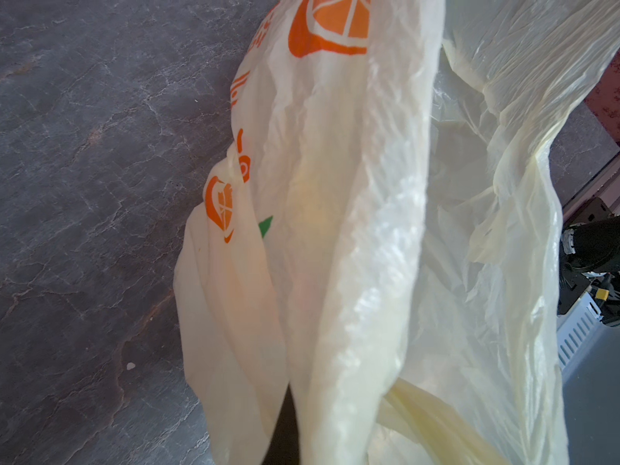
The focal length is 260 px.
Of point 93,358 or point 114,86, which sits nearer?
point 93,358

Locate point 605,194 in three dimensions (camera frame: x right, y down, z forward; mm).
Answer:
(481, -58, 430)

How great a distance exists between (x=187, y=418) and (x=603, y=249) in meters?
0.471

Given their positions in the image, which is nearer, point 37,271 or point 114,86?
point 37,271

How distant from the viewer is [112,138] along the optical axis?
0.884ft

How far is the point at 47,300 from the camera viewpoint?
8.81 inches

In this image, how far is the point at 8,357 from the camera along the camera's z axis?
209 millimetres

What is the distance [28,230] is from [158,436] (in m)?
0.207

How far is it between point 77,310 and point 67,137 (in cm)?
16.2

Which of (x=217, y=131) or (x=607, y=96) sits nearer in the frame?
(x=217, y=131)

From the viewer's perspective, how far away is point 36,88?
0.264 metres

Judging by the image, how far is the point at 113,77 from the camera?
11.25 inches

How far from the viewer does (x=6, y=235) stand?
22.8 cm

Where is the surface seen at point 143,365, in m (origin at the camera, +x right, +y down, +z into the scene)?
(-0.146, 0.110, 0.229)

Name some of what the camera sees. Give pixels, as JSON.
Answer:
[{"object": "pale-yellow film", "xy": [360, 202]}]

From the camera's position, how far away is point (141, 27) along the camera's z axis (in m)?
0.309

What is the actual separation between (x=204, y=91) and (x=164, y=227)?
159mm

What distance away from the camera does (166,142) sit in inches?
11.08
